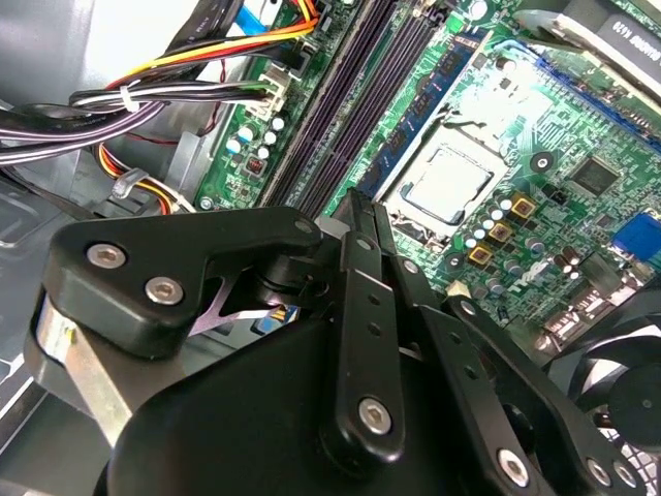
(1) Figure out whether the point at [254, 408] or the point at [37, 29] is nearer the camera. Answer in JSON.
Solution: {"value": "point at [254, 408]"}
(2) Figure out whether the point at [656, 363] or the point at [89, 233] is nearer the camera. Answer in JSON.
Solution: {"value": "point at [89, 233]"}
(3) how far is it the point at [254, 408] to the point at [37, 29]
Measure in cm. Roughly is fine. Answer in JSON.
Solution: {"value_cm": 26}
(4) How far is it from the point at [656, 363] over to the point at [394, 436], in cm? Roughly is fine. Answer in JSON.
Solution: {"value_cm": 18}
(5) Is the point at [300, 355] at less than 4 cm from the camera? Answer in JSON.
Solution: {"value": false}
(6) What distance is the point at [360, 411] from the camera at, in cm? Roughly is fine. Answer in JSON.
Solution: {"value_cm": 6}
